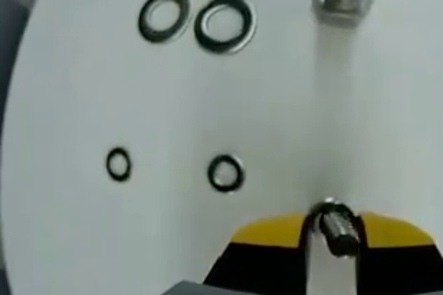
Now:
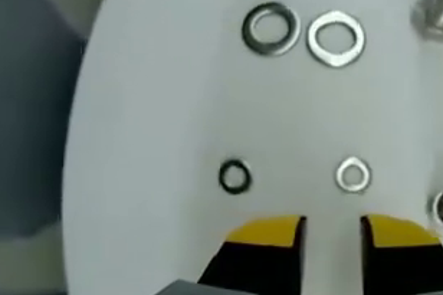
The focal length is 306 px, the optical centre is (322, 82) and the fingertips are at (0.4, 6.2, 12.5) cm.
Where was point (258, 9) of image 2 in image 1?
out of view
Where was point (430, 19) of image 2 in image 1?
[332, 1]
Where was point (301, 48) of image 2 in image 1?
[189, 33]
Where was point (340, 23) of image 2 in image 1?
[233, 7]
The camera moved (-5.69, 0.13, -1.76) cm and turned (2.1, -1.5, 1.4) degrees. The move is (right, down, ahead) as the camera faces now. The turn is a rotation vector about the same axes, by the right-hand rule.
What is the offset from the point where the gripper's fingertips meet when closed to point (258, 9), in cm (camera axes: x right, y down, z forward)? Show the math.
Same point in image 1: out of view, so can't triangulate
Depth by eye ≈ 18.3 cm
Right of the camera ≈ -4.0 cm
Down from the camera ≈ -4.6 cm
Offset = (right, down, depth) - fingertips = (-4.0, -4.6, 18.3) - (0.4, 6.2, 12.5) = (-4.4, -10.8, 5.8) cm
Would closing now pinch that exact spot? no
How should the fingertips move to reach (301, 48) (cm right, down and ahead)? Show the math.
Same point in image 1: (189, 33)
Lens distortion: too large to triangulate
Depth by eye ≈ 17.7 cm
Right of the camera = (x - centre x) * depth / focal length = (301 - 322) * 17.7 / 306 = -1.2 cm
Down from the camera = (y - centre y) * depth / focal length = (48 - 82) * 17.7 / 306 = -2.0 cm
Offset = (right, down, depth) - fingertips = (-1.2, -2.0, 17.7) - (0.4, 6.2, 12.5) = (-1.6, -8.2, 5.2) cm
Would closing now pinch that exact spot? no
